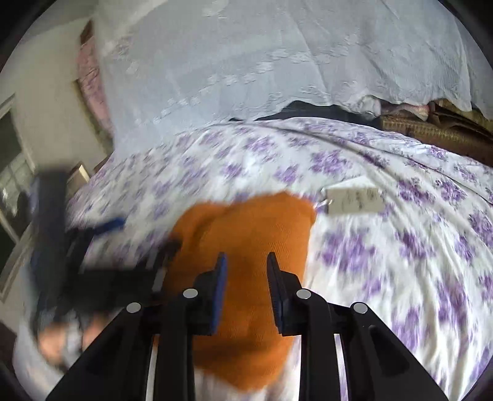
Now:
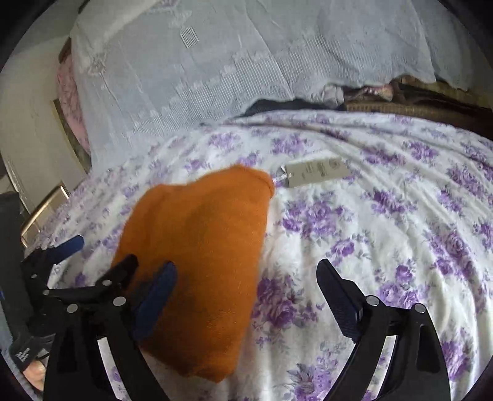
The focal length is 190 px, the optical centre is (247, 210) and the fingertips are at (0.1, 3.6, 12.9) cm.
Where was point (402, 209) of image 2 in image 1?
[424, 255]
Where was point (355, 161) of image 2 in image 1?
[391, 194]
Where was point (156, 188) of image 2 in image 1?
[200, 206]
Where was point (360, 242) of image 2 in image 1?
[385, 283]
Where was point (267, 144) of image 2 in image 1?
[307, 159]
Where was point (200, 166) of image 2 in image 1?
[239, 174]
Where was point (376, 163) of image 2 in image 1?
[409, 200]
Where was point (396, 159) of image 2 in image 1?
[427, 198]
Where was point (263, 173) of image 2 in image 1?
[306, 205]
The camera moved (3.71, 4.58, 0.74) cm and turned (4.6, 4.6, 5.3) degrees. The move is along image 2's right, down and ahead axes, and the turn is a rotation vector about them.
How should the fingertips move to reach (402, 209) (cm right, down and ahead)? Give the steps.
Same point in image 1: (424, 255)
Lens distortion: too large to triangulate
Depth by eye ≈ 14.9 cm
Right of the camera ≈ 16.1 cm
Down from the camera ≈ 0.0 cm
From the fingertips = (right, down, depth) - fingertips = (16.1, 0.0, 14.9) - (0.1, 3.6, 12.9) = (16.0, -3.6, 2.0) cm
Between the fingers? no
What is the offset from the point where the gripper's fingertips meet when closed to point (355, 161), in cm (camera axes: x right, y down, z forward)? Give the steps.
Same point in image 1: (391, 194)
Lens distortion: significant, but it mostly cancels in the depth
Without the rotation = (391, 194) rotated by (-4.6, -4.6, -5.3) degrees = (366, 198)
Disparity in y = 198 - 161 = 37 px
Pixels from centre = 198 - 210 = -12 px
Depth = (focal length · move down - pixels from centre · move ahead) / disparity = (190 · 4.58 - (-12) · 0.74) / 37 = (870.2 - (-8.88)) / 37 = 879.08 / 37 = 23.8 cm
Right of the camera ≈ 15.7 cm
Down from the camera ≈ -7.1 cm
From the fingertips = (right, down, depth) - fingertips = (15.7, -7.1, 23.8) - (0.1, 3.6, 12.9) = (15.6, -10.7, 10.9) cm
Between the fingers? no
